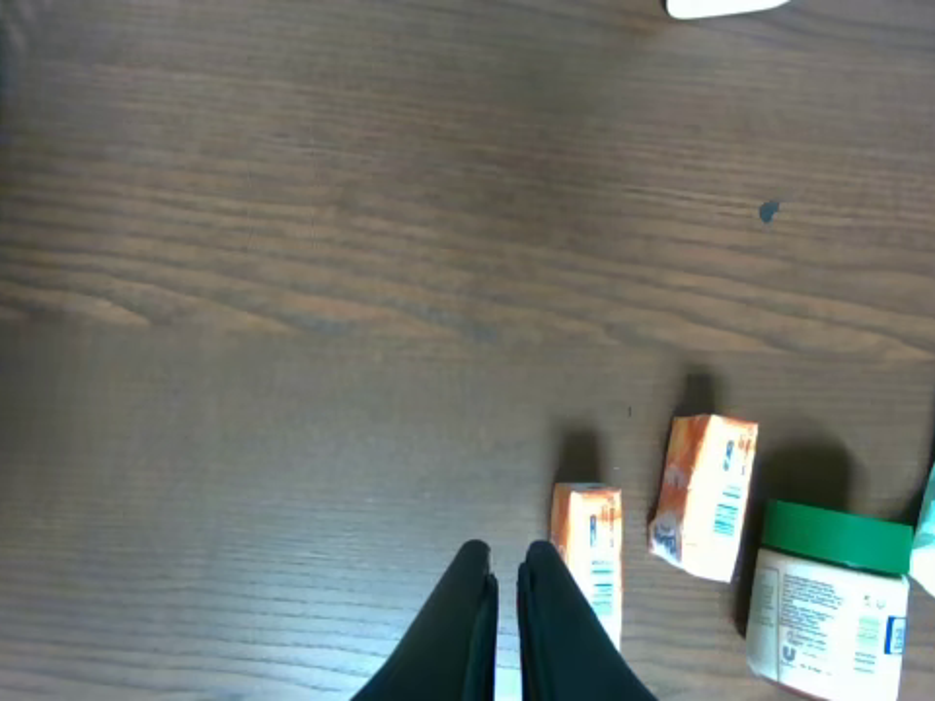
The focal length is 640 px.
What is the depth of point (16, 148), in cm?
33.2
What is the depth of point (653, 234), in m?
0.362
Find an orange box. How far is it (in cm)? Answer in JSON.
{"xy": [706, 478], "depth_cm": 29.4}
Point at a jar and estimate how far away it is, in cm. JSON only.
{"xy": [828, 614], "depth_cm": 28.0}
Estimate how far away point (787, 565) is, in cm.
29.6
